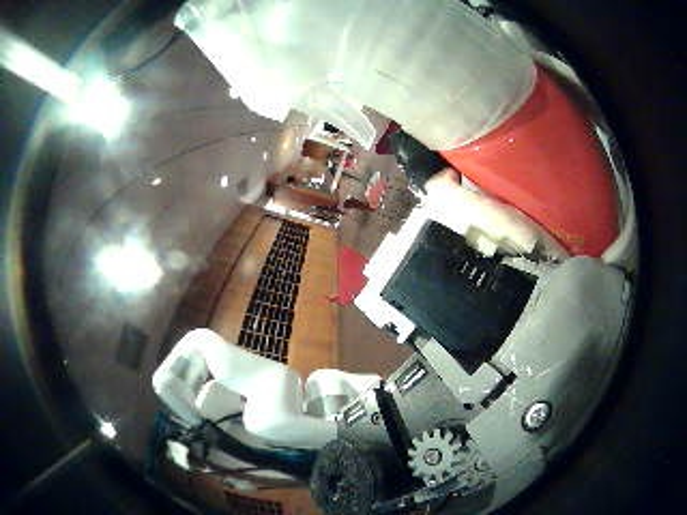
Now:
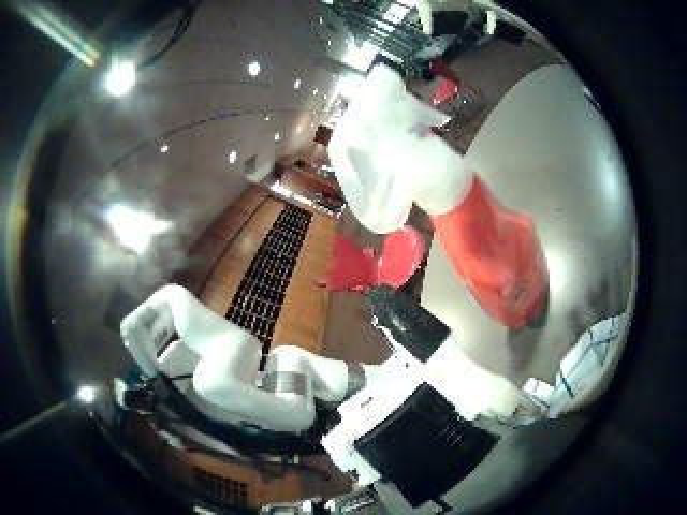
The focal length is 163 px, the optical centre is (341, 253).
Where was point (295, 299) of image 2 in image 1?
[305, 315]
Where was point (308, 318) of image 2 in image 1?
[321, 332]
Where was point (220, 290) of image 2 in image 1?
[229, 316]
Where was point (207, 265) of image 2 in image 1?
[212, 292]
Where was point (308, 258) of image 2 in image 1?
[311, 272]
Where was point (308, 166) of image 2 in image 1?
[298, 181]
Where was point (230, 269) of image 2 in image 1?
[237, 293]
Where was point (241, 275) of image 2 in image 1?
[248, 298]
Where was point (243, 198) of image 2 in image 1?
[240, 221]
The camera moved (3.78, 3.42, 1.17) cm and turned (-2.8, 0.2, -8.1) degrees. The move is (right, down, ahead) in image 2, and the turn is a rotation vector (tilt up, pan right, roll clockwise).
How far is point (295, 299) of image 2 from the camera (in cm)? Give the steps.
Same point in image 1: (305, 315)
Lens distortion: small
Without the rotation = (305, 315) rotated by (2.8, -0.2, 8.1) degrees = (297, 301)
Shift in x = 297 - 295 = 2 px, too small to triangulate
Depth ≈ 284.6 cm
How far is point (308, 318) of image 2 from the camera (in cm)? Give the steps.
Same point in image 1: (321, 332)
Lens distortion: small
Without the rotation = (321, 332) rotated by (2.8, -0.2, 8.1) degrees = (311, 319)
Shift in x = 311 - 308 = 3 px, too small to triangulate
Depth ≈ 272.3 cm
